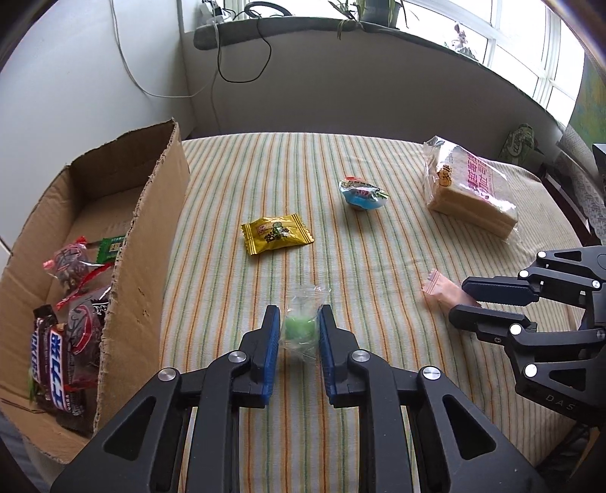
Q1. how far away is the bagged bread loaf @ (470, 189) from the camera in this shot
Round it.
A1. roughly 16cm

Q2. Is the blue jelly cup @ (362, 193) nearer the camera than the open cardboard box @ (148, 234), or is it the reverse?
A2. the open cardboard box

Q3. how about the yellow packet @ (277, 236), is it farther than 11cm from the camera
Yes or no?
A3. yes

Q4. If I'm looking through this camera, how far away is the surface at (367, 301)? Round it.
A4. roughly 14cm

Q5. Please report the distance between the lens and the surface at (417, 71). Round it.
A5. roughly 44cm

